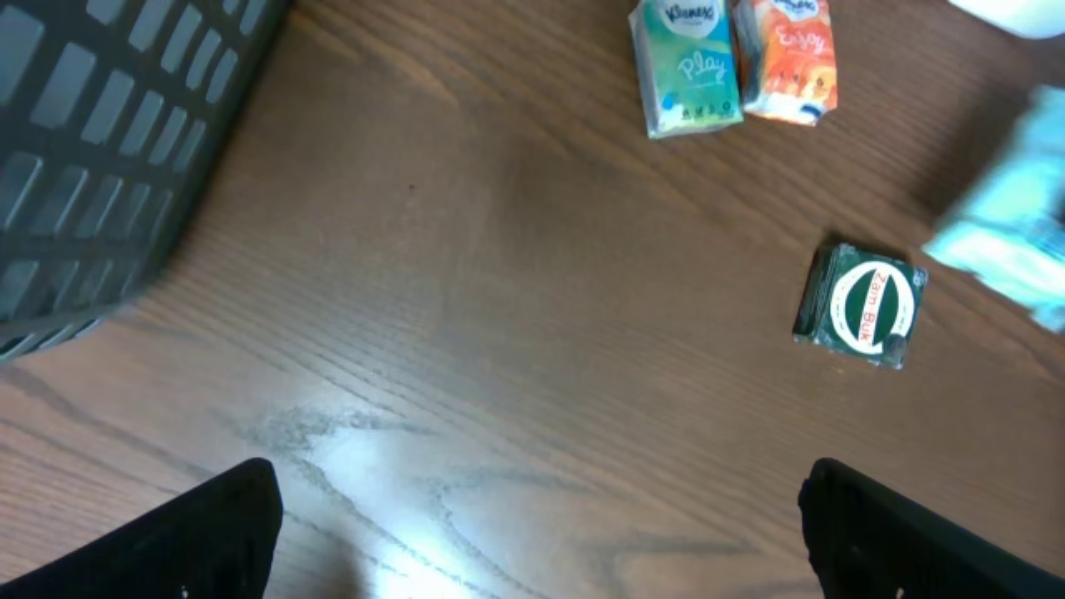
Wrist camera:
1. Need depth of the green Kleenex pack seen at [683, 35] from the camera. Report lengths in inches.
11.8
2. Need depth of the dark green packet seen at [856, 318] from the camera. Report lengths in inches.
12.7
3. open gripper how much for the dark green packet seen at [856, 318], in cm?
6.8
